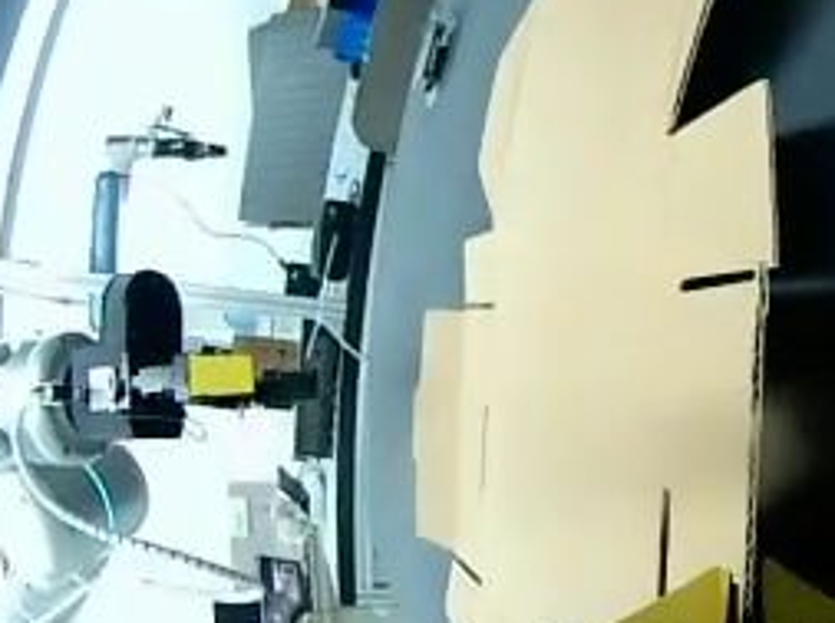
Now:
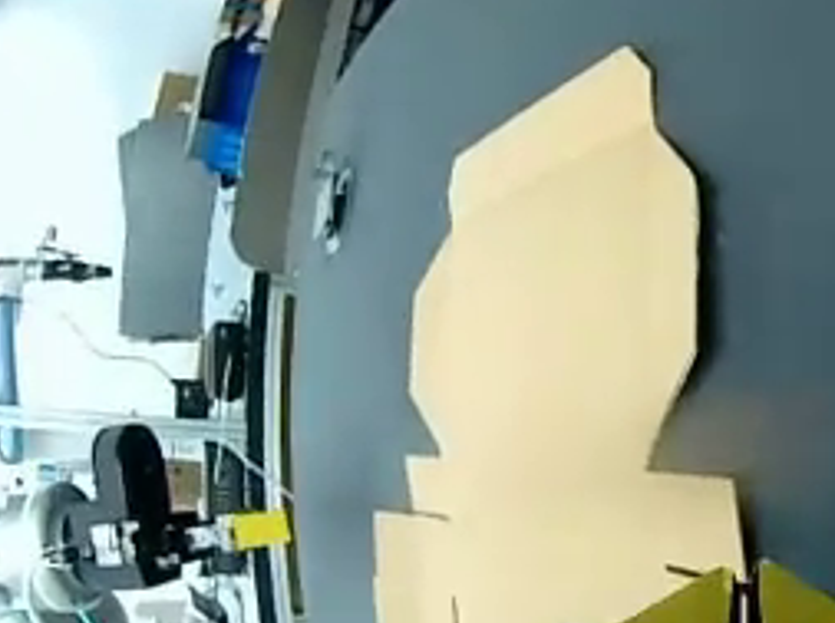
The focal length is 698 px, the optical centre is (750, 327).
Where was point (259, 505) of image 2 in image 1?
[350, 385]
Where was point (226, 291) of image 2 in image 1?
[347, 177]
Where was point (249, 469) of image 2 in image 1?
[344, 349]
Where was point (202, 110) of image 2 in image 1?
[333, 0]
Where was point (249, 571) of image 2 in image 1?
[332, 454]
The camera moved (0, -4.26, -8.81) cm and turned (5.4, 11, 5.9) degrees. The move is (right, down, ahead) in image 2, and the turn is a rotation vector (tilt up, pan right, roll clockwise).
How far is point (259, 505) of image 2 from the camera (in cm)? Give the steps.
In image 1: (350, 385)
Lens distortion: too large to triangulate
Depth by eye ≈ 113.9 cm
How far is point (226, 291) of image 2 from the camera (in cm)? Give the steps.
In image 1: (347, 177)
Lens distortion: too large to triangulate
Depth by eye ≈ 195.6 cm
